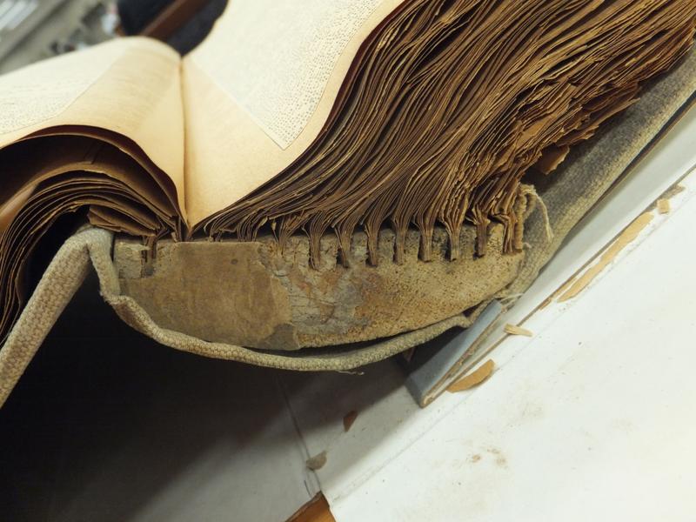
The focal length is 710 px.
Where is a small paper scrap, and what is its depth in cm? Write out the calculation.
Position in the image: (473, 378)
Opposite edges: (450, 391), (494, 364)
Span in pixels = √((494 − 450)² + (391 − 364)²) = 52 px
True span ≈ 1.6 cm
Distance = focal length × true span ÷ span in pixels = 710 × 1.6 ÷ 52 = 21.8 cm
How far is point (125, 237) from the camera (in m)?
0.188
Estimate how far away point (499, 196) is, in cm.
20.8
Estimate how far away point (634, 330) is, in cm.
18.9
